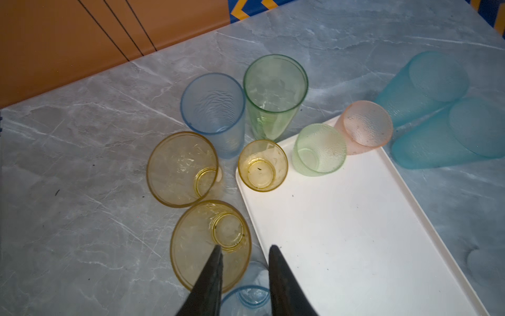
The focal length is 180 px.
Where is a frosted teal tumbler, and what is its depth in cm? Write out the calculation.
Position in the image: (427, 144)
Edges: (444, 109), (453, 164)
Size in the image = √((453 − 444)² + (164 − 109)²) = 56 px
Actual size ≈ 7.5 cm
Distance = focal length × actual size / size in the image = 180 × 7.5 / 56 = 24.1 cm
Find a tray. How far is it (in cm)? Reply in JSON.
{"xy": [348, 225], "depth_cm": 30.4}
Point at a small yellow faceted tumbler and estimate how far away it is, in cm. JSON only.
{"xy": [262, 159], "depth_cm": 33.2}
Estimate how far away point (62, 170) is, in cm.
35.7
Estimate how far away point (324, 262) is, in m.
0.290
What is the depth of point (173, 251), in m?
0.181
